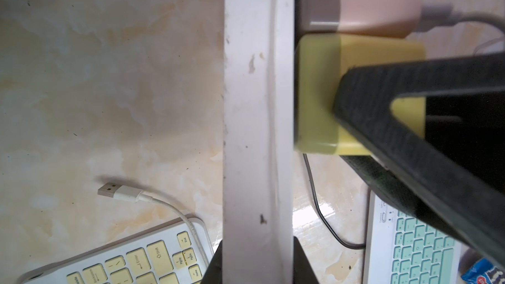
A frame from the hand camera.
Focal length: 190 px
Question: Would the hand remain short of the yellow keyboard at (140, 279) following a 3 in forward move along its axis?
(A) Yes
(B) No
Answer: (B) No

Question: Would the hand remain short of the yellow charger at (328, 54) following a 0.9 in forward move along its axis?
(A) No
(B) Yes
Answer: (A) No

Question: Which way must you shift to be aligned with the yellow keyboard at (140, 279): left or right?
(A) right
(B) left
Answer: (B) left

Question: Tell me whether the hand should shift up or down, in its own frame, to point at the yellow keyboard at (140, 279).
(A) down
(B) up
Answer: (A) down

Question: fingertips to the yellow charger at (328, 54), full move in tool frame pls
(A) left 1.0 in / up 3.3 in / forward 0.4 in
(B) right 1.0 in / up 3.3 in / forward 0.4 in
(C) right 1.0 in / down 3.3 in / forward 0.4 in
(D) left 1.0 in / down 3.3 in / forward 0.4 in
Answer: (B) right 1.0 in / up 3.3 in / forward 0.4 in

